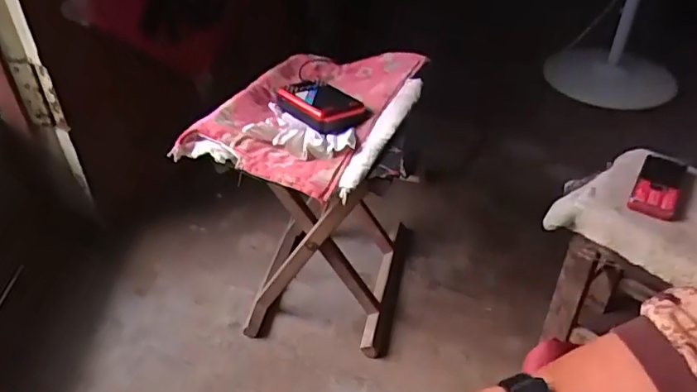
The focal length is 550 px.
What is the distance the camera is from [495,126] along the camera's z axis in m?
1.27

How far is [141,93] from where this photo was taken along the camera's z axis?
1.11 m

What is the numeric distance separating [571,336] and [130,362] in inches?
27.57

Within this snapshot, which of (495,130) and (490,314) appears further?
(495,130)

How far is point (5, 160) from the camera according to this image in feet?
3.33

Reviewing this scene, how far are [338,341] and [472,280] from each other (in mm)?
272

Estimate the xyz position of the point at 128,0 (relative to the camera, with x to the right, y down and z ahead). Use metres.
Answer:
(-0.405, -0.361, 1.017)

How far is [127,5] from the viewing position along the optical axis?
1.02 meters

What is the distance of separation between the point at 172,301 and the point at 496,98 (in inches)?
30.39

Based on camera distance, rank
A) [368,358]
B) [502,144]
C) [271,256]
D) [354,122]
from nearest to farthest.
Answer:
[354,122], [368,358], [271,256], [502,144]

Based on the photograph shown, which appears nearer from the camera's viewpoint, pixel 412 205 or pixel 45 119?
pixel 45 119

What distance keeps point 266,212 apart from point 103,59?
0.41m

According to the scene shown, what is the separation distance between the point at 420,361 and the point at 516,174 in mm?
541

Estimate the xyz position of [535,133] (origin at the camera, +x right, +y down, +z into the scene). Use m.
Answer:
(0.427, -0.143, 1.260)

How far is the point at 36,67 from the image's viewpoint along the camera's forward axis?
918mm

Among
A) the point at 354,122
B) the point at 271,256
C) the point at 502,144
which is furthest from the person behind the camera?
the point at 502,144

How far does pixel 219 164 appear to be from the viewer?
705 millimetres

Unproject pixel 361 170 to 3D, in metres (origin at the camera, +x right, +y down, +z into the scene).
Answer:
(0.016, -0.031, 0.686)

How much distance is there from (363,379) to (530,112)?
683mm

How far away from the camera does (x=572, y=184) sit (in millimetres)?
751

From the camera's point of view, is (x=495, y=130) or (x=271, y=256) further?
(x=495, y=130)

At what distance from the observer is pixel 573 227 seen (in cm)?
72.2

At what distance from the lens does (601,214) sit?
69.8 cm
